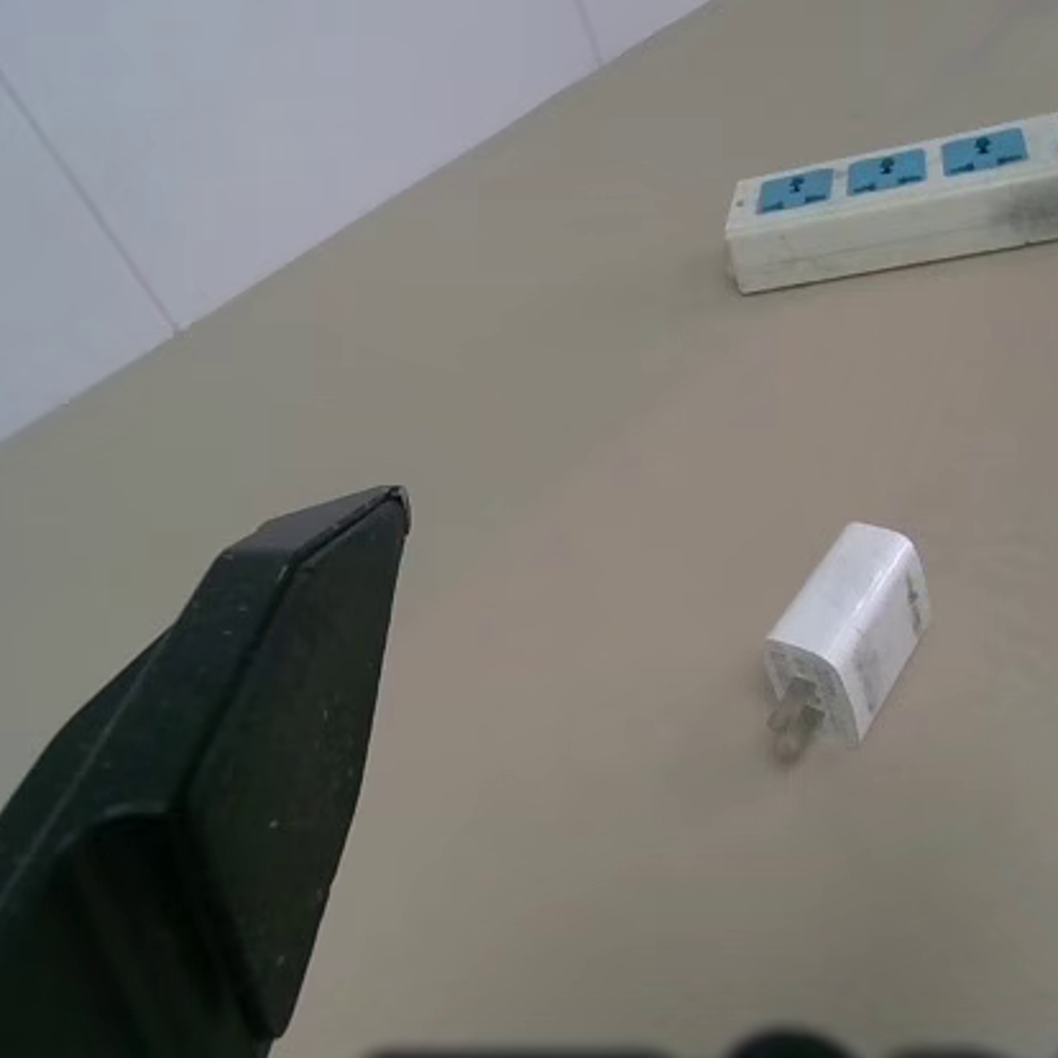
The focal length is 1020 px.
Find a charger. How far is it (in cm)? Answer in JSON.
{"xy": [847, 637], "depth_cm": 24.3}
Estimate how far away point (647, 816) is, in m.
0.26
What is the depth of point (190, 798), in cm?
5.9
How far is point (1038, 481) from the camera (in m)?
0.31
